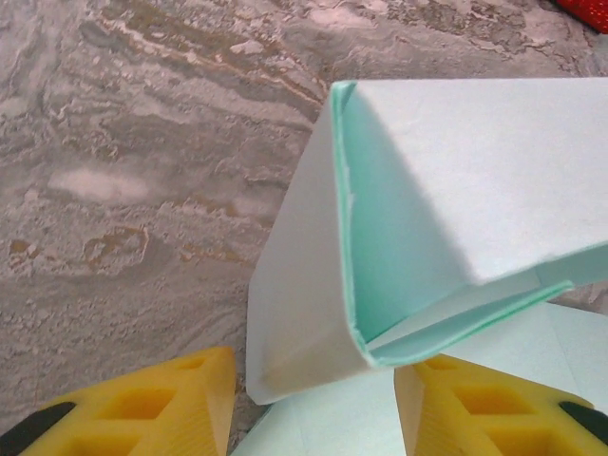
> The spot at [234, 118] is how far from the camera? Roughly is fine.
169 millimetres.
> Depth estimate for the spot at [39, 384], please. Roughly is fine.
116 millimetres.
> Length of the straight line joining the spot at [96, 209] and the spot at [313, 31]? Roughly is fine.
143 millimetres.
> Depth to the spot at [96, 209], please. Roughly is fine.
138 millimetres.
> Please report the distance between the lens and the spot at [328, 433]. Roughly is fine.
138 millimetres.
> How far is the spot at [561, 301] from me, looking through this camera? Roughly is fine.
196 millimetres.
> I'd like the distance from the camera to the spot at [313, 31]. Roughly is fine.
201 millimetres.
